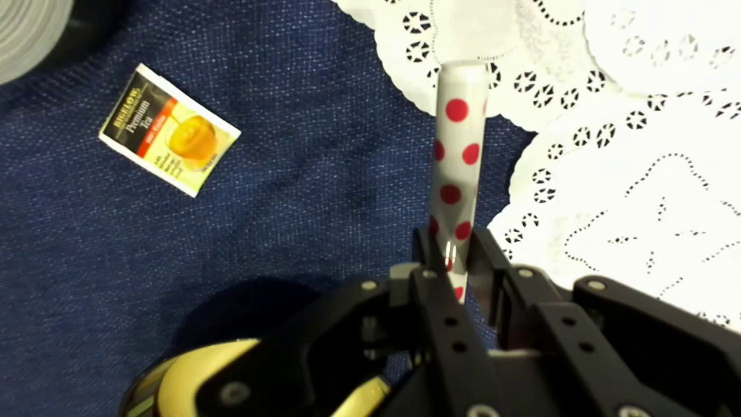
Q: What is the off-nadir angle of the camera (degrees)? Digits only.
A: 27
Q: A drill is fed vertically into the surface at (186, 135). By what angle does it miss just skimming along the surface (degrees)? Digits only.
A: 83
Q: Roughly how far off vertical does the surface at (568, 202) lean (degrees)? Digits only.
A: 88
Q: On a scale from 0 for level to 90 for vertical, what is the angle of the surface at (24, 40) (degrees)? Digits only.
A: 4
